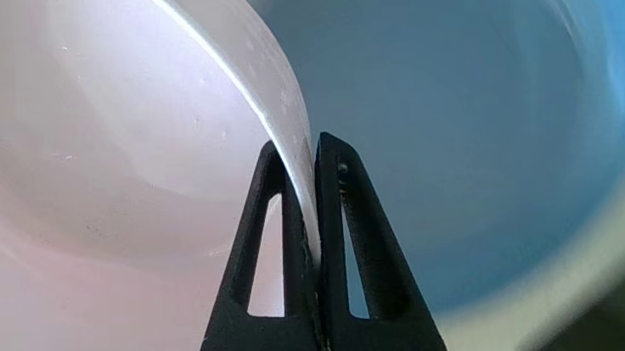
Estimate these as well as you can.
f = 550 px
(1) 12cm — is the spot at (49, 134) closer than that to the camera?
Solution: no
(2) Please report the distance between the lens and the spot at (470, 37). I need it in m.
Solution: I'd say 0.263m.
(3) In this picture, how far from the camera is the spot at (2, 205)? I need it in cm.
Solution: Close to 17.9cm.
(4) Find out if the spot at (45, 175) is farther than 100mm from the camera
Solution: yes
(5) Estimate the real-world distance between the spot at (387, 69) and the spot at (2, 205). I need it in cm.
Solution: About 17.6cm, straight-line.
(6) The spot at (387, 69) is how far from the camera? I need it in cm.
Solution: That's 26.4cm.
